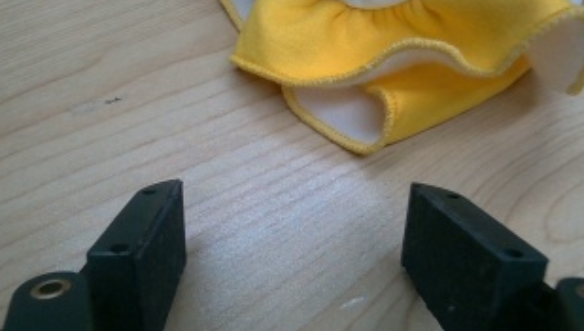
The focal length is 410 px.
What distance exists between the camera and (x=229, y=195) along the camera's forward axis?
115 millimetres

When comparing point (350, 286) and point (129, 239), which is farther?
point (350, 286)

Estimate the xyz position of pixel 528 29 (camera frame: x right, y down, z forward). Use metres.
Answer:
(0.051, -0.030, 0.096)

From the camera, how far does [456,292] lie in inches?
3.00

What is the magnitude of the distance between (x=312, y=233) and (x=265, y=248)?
0.53 inches

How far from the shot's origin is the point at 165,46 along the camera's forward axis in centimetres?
14.7

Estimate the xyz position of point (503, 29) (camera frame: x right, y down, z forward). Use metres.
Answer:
(0.049, -0.032, 0.103)

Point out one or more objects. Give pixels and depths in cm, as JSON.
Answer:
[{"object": "yellow ruffle", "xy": [422, 27], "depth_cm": 12.3}]

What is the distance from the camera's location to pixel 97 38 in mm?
147

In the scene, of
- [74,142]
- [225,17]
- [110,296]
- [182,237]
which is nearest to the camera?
[110,296]

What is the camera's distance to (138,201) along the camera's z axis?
0.08 m

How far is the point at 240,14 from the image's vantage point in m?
0.15

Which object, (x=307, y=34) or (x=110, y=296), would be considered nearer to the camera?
(x=110, y=296)

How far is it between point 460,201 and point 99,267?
0.07m

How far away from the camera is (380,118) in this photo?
0.12 metres

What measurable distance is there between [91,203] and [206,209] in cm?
3.3

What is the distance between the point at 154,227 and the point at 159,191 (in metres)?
0.02

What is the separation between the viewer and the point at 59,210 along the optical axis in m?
0.11
